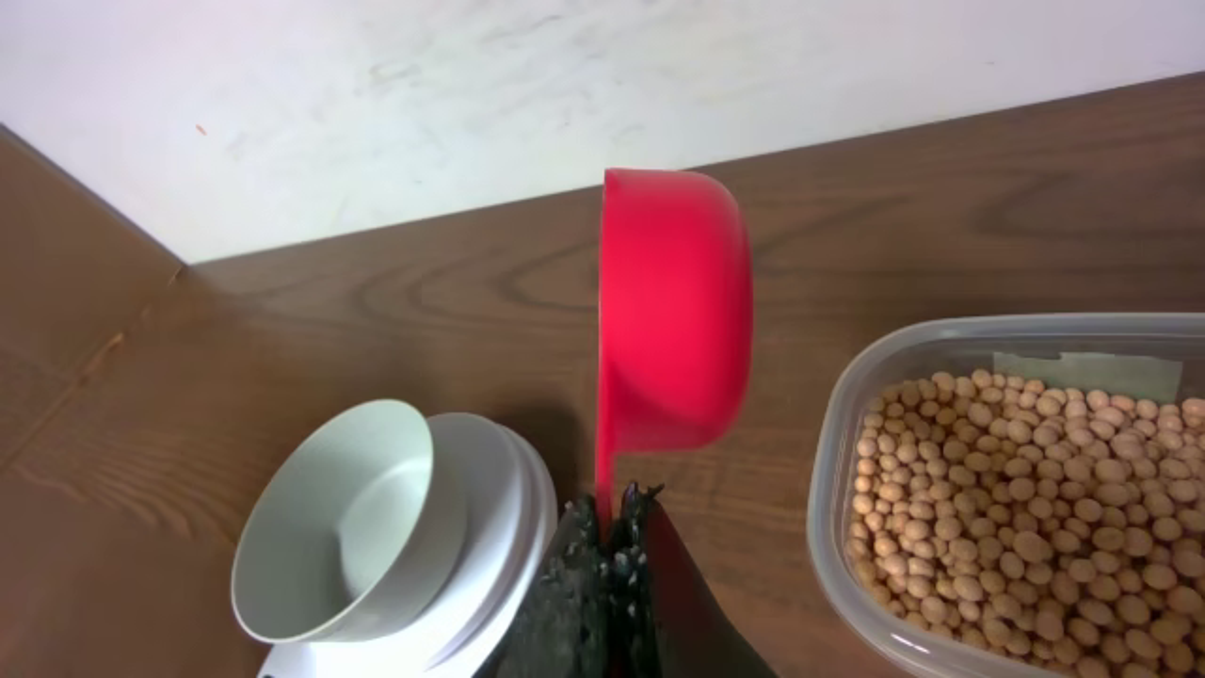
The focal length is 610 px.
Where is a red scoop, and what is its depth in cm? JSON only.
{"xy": [674, 289], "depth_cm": 9.6}
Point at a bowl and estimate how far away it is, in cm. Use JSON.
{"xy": [353, 533], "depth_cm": 33.2}
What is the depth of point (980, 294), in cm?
29.4
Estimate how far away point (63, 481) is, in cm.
65.3
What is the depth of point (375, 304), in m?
0.572
